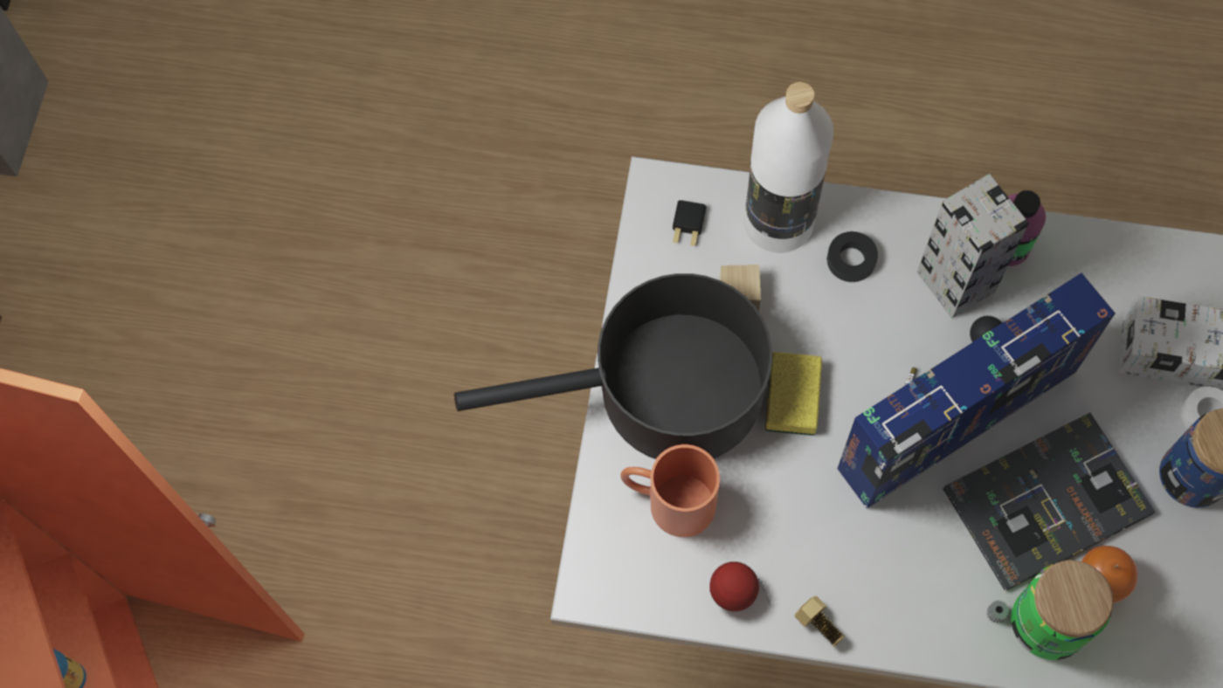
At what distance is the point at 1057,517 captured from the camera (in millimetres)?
1920

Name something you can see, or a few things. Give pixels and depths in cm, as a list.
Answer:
- ball [734, 586]: 185.0 cm
- bolt [818, 620]: 186.8 cm

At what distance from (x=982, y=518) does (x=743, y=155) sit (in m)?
1.29

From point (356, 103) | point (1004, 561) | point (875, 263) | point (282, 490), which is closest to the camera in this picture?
point (1004, 561)

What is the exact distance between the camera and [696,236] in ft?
6.76

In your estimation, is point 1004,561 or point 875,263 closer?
point 1004,561

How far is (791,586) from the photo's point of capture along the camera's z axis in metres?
1.91

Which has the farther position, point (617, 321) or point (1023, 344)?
point (617, 321)

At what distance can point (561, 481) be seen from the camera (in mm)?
2842

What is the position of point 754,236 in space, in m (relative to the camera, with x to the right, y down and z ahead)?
(0.177, -0.134, 2.052)

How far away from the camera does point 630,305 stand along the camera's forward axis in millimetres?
1950

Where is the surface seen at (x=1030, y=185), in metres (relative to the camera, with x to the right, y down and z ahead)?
(0.767, -0.290, 3.035)

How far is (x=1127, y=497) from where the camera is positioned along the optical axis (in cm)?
192.7

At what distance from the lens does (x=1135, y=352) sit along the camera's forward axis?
6.358 feet

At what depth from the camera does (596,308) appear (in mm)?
2961

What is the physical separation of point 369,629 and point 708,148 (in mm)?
1070

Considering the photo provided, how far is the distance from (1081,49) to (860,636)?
1657 millimetres

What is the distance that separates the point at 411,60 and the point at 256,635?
44.14 inches
